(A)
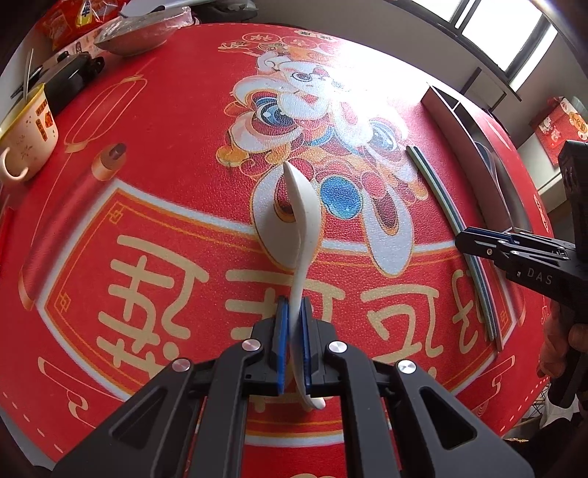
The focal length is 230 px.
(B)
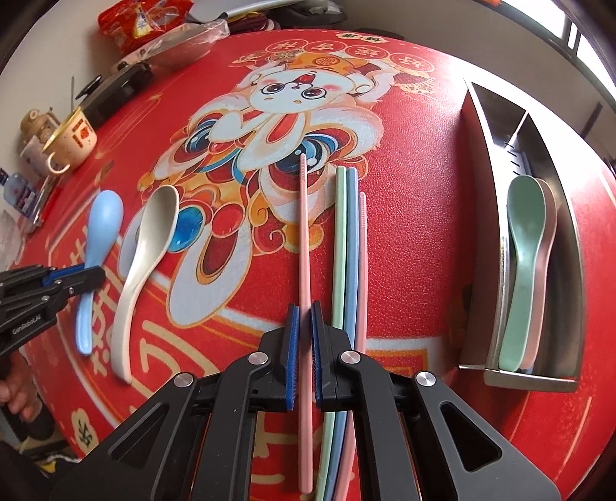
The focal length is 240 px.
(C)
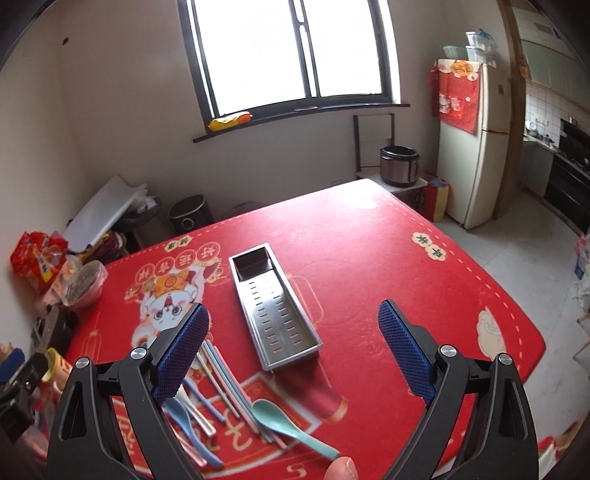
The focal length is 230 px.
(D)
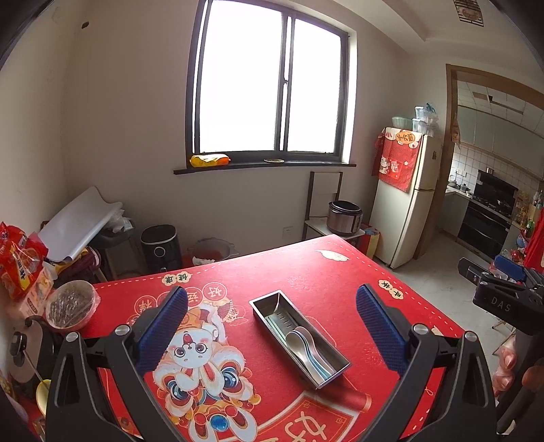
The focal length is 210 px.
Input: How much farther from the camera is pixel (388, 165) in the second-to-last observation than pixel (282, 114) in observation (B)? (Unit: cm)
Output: 105.9 cm
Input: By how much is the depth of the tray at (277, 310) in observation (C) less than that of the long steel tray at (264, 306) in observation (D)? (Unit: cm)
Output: 11.8 cm
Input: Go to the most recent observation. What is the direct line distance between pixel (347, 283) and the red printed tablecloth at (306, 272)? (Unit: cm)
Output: 14.7 cm
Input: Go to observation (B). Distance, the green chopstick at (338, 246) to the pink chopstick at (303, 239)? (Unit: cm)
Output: 2.2 cm
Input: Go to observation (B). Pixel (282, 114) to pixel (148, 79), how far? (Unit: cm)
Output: 42.9 cm
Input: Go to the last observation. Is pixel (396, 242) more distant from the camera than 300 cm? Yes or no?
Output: No
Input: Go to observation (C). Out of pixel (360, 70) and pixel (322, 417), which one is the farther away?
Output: Pixel (360, 70)
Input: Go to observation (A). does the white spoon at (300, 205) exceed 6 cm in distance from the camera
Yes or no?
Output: Yes
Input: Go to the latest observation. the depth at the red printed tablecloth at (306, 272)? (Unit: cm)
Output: 69.8 cm
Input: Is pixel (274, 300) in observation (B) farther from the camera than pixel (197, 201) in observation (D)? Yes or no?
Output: No
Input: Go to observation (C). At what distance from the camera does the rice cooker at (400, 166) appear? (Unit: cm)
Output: 120.8 cm
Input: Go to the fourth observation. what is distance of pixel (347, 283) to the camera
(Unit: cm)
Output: 64.4 cm
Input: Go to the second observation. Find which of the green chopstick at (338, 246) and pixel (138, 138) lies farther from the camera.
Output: Pixel (138, 138)
